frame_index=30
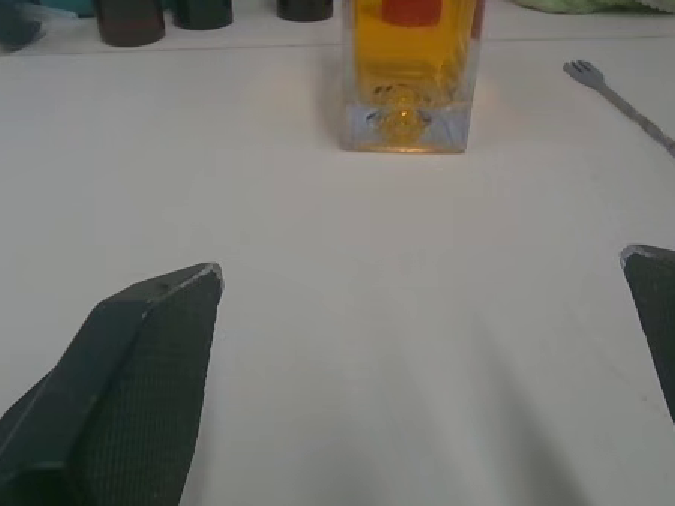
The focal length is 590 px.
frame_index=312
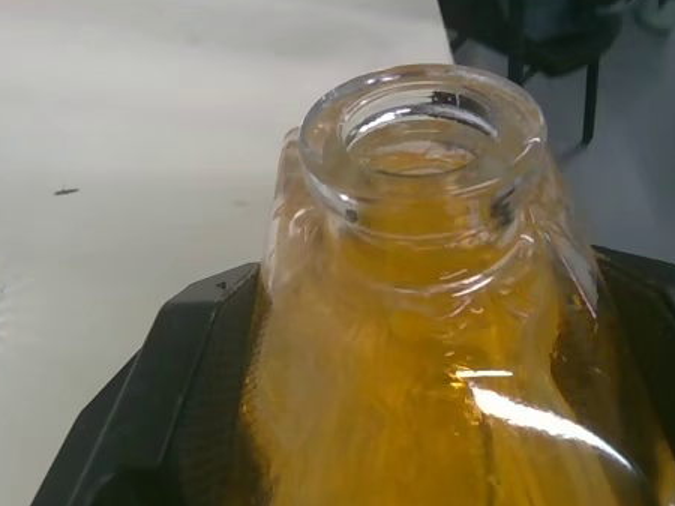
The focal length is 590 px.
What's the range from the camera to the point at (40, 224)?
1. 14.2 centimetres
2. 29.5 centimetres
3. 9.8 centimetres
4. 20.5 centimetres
4.
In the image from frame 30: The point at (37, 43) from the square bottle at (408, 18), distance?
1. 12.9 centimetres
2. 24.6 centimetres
2.
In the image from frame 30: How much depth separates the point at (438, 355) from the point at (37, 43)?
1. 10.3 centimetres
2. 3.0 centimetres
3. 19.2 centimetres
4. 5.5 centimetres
3.
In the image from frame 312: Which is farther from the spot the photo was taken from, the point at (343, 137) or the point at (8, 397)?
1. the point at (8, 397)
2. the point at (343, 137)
1.
